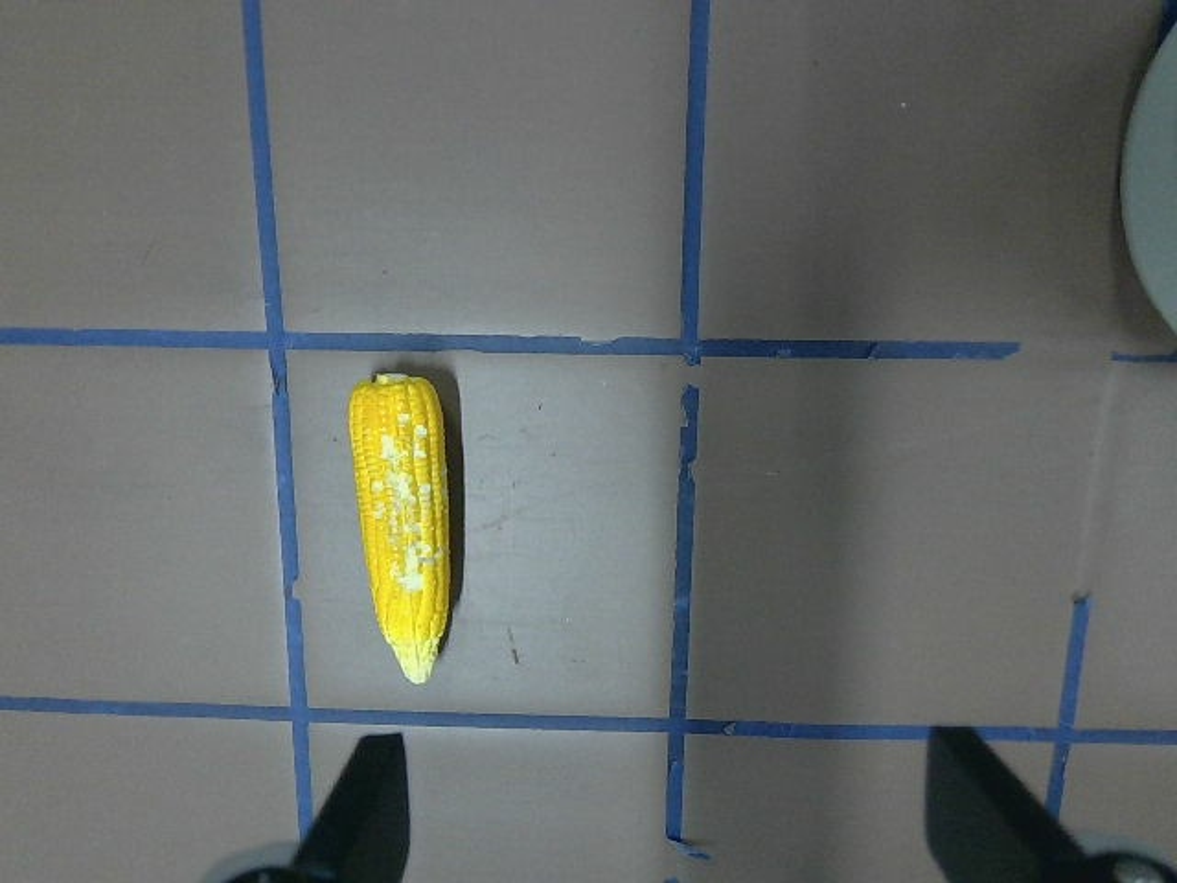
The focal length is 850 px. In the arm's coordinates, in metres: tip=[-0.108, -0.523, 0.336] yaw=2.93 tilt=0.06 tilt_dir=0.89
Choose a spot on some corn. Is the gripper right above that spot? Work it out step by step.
Corn: at (394, 414)
Spot straight below the gripper: (635, 444)
Offset right in the image ≈ -0.127 m
Offset up in the image ≈ 0.026 m
Image right, in the arm's axes = (cos(yaw), sin(yaw)) = (cos(2.93), sin(2.93)) = (-0.978, 0.210)
Image up, in the arm's axes = (-sin(yaw), cos(yaw)) = (-0.210, -0.978)
Move = offset right × image right + offset up × image up = -0.127 × (-0.978, 0.210) + 0.026 × (-0.210, -0.978) = (0.119, -0.052) m
New position = tip + move = (-0.108, -0.523) + (0.119, -0.052) = (0.011, -0.575) m
Distance to move = √(0.119² + (-0.052)²) = 0.130 m
Lined up (within 0.02 m)? 0.130 ≥ 0.02, so no
